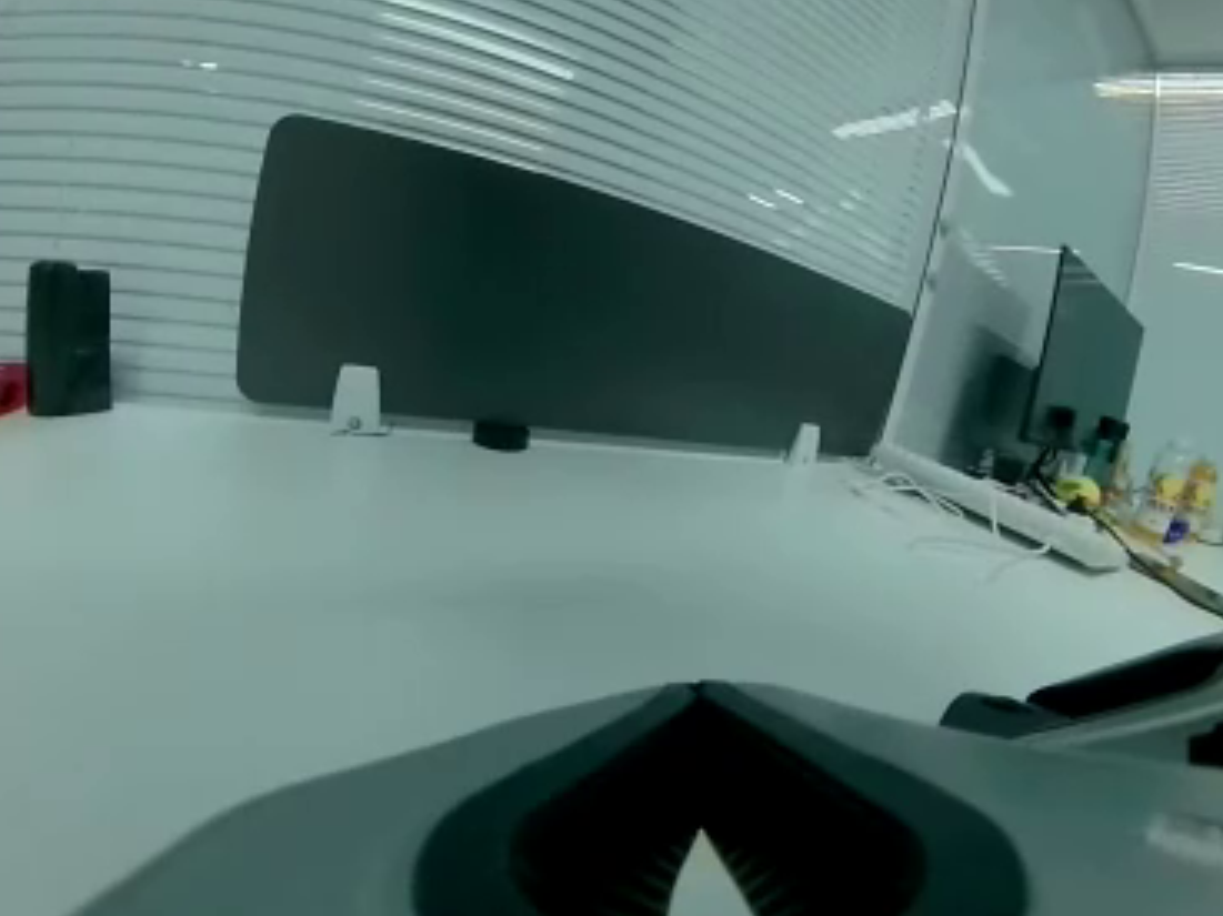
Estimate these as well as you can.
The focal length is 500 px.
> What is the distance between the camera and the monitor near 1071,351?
78.6cm
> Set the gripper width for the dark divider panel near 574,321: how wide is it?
23.6cm
